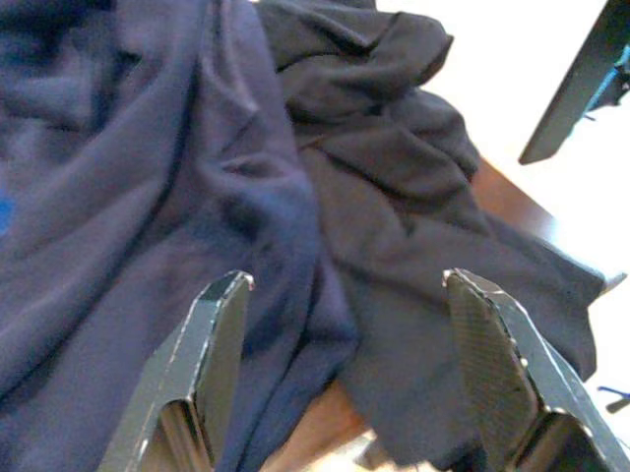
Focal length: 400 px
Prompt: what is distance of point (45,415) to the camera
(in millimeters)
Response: 146 mm

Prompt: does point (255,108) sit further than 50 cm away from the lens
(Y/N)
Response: N

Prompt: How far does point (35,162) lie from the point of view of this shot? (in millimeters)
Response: 202 mm

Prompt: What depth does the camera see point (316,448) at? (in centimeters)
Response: 19.0 cm

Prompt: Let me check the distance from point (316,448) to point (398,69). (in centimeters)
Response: 20.7 cm

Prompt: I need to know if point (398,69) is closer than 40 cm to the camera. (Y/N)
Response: Y

